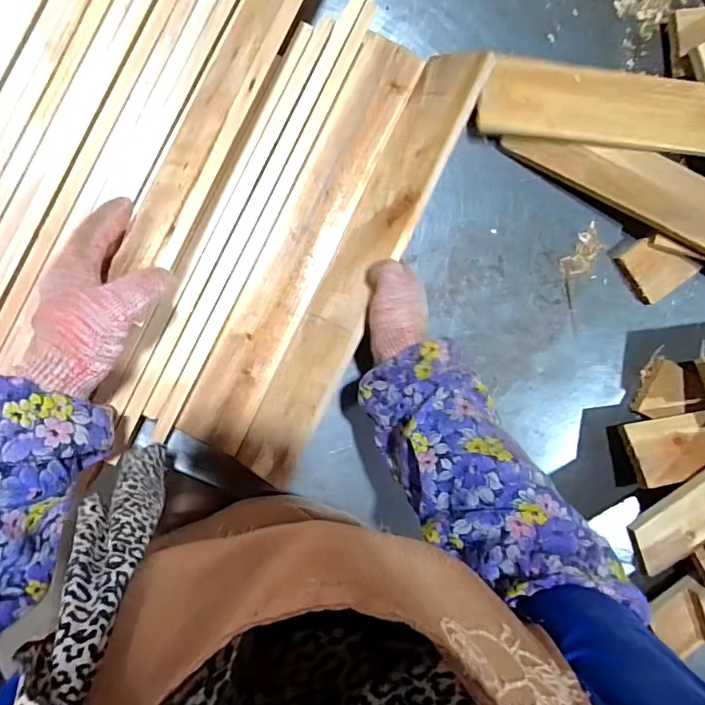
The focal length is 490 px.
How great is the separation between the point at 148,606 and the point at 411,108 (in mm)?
549

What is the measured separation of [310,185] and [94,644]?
1.534 ft

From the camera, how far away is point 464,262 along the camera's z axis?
2.020ft

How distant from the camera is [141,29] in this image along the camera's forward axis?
442 mm

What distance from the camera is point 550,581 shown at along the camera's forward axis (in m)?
0.32

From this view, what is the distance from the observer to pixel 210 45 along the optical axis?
456 millimetres

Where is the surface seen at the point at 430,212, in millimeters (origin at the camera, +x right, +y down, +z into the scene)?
(95, -173, 599)

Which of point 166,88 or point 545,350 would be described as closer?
point 166,88

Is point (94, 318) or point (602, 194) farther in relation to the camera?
point (602, 194)

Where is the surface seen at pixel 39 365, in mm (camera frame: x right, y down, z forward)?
(-219, 9, 333)

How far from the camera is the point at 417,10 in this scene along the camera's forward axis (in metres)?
0.57

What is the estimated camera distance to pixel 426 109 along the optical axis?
1.804 ft

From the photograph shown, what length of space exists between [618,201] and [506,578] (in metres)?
0.50

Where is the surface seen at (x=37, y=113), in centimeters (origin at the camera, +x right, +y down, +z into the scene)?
(-28.7, -21.8, 42.8)

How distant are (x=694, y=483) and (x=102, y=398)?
0.70 meters

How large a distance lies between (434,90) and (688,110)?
1.077ft

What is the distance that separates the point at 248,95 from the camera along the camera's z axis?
0.39 metres

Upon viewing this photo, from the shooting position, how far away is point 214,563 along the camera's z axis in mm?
242

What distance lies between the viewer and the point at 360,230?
0.55 metres

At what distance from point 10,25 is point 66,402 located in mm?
355

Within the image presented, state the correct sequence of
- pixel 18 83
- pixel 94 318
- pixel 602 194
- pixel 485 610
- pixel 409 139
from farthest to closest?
pixel 602 194 > pixel 409 139 > pixel 18 83 > pixel 94 318 > pixel 485 610

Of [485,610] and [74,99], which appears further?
[74,99]

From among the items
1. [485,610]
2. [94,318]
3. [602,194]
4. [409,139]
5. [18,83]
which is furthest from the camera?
[602,194]
